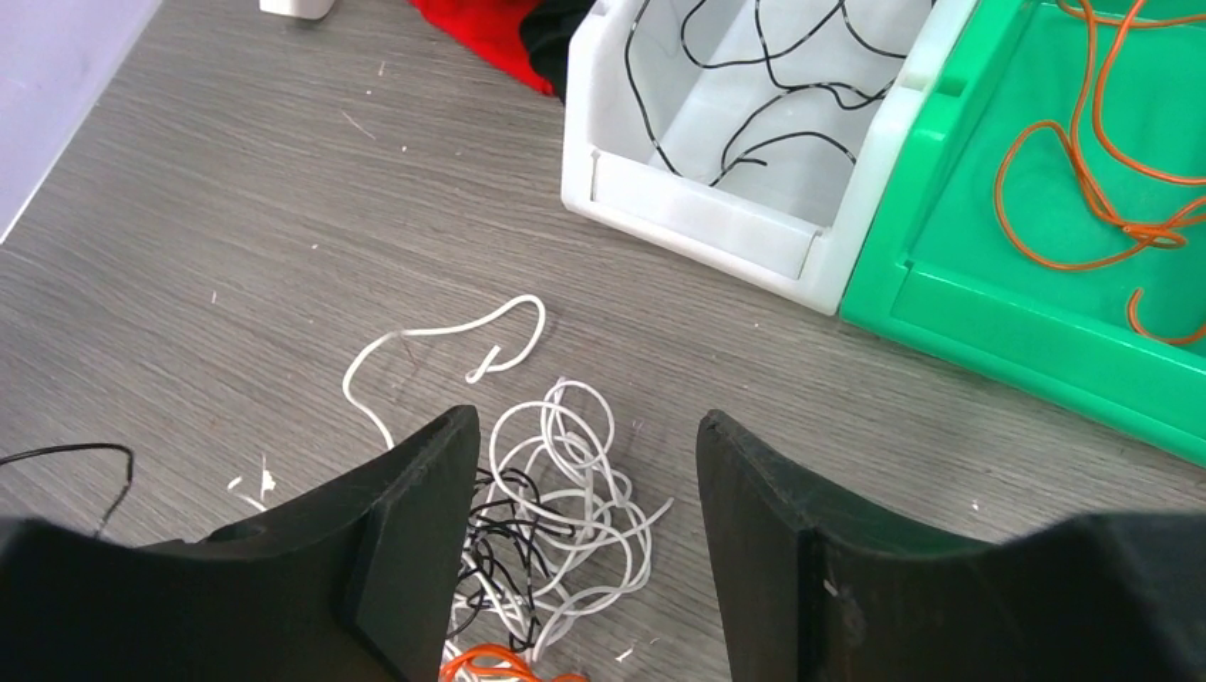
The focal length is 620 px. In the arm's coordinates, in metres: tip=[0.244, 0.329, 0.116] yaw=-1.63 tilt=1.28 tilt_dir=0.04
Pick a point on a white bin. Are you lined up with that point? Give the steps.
White bin: at (772, 226)
Going straight down, the gripper lands at: (668, 489)
Error right in the picture ≈ 0.050 m
Error up in the picture ≈ 0.080 m
Picture right, in the arm's axes = (cos(yaw), sin(yaw)) = (cos(-1.63), sin(-1.63)) = (-0.059, -0.998)
Picture up, in the arm's axes = (-sin(yaw), cos(yaw)) = (0.998, -0.059)
Move = error right × picture right + error up × picture up = 0.050 × (-0.059, -0.998) + 0.080 × (0.998, -0.059) = (0.077, -0.055) m
New position = tip + move = (0.244, 0.329) + (0.077, -0.055) = (0.321, 0.274) m
Length of the move = √(0.077² + (-0.055)²) = 0.095 m
Lined up (within 0.02 m)? 0.095 ≥ 0.02, so no
